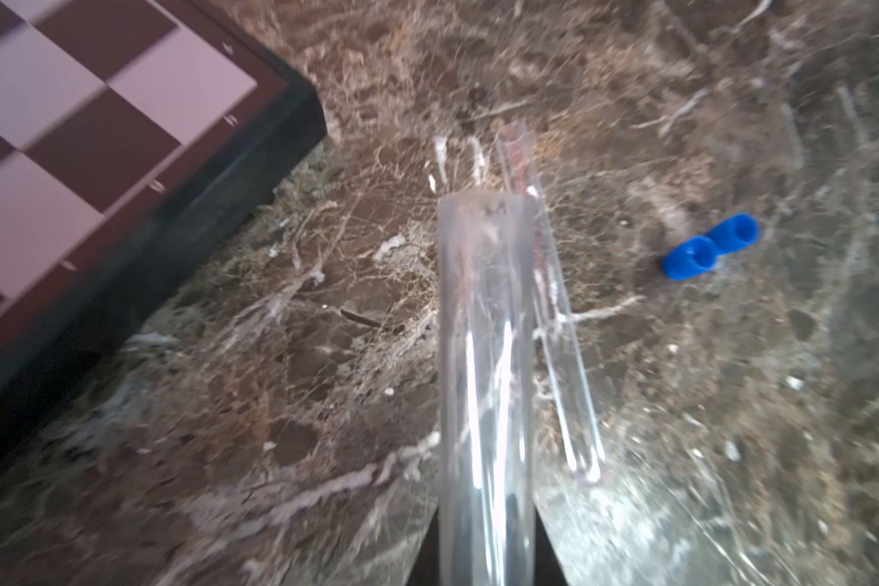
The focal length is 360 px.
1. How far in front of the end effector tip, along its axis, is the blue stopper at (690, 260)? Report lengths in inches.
Still 3.6 inches.
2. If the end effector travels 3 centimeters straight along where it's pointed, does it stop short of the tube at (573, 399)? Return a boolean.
true
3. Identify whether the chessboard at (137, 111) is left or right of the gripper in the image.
Confirmed: left.
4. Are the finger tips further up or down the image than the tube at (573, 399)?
In the image, the finger tips appear further down.
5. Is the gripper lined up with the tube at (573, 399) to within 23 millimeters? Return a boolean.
false
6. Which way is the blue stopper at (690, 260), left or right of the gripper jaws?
Looks like right.
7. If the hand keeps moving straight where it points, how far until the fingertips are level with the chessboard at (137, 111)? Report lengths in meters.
The chessboard at (137, 111): 0.073 meters.
